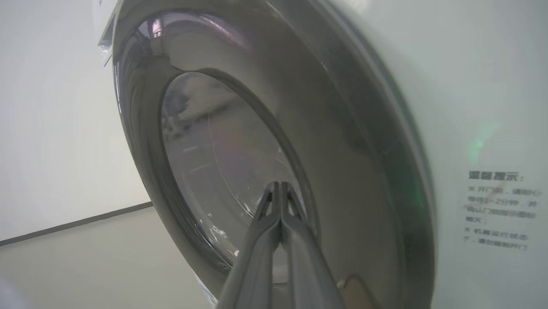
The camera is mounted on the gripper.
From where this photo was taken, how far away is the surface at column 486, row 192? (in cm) 11 cm
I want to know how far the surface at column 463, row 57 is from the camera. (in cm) 10 cm
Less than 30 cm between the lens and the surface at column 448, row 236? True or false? true
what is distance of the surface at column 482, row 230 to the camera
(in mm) 123 mm
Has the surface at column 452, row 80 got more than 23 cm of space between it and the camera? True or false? false
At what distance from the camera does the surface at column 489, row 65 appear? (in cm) 9 cm
